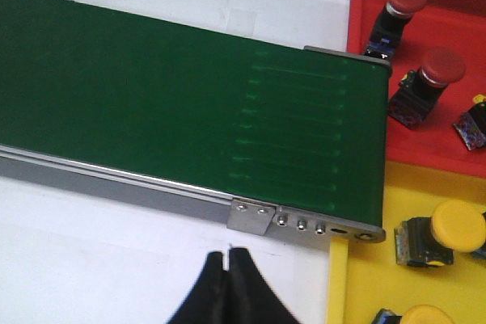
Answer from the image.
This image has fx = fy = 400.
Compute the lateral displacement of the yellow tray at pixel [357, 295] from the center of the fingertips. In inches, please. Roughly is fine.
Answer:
Right: 4 inches
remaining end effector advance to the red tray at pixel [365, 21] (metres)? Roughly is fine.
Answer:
0.40 metres
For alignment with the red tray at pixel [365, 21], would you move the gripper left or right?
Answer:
Right
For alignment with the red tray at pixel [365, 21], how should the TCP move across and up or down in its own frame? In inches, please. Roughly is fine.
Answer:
Right: 6 inches and up: 3 inches
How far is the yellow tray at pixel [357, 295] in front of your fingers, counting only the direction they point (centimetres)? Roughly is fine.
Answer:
18 centimetres
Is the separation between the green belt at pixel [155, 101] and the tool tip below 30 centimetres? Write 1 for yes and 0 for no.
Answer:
1
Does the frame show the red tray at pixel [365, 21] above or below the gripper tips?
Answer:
Above
